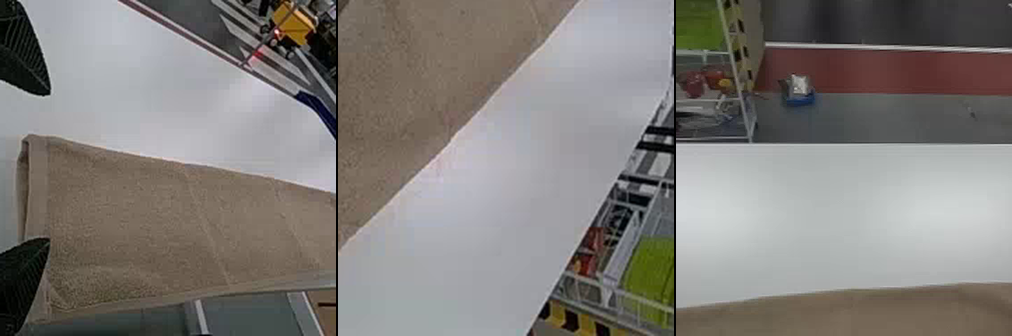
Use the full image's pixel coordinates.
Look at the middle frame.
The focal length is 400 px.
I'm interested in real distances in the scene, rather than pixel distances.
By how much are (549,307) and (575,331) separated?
0.199 metres

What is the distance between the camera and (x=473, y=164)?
0.435 metres

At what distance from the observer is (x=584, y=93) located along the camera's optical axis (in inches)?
25.94

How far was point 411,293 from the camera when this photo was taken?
0.382m

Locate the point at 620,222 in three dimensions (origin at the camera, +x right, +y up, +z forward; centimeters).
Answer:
(66.8, -32.6, 243.0)

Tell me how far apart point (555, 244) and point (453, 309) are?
10.35 inches

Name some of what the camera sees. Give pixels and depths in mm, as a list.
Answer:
- towel (338,137): 271 mm

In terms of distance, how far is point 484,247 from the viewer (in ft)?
1.587

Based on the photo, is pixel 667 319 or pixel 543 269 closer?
pixel 543 269

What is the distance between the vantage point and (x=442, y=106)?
356mm

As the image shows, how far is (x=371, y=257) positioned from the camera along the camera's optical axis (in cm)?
33.0

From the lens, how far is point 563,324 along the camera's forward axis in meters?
2.440

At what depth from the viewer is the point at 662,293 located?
166.4 centimetres

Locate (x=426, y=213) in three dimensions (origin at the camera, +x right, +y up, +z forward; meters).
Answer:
(-0.080, -0.045, 0.383)

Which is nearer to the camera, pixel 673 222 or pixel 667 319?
pixel 667 319

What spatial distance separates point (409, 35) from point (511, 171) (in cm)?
23.8

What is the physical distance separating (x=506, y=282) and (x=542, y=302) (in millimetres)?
148

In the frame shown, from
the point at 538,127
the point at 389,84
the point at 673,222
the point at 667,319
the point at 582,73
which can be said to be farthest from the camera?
the point at 673,222
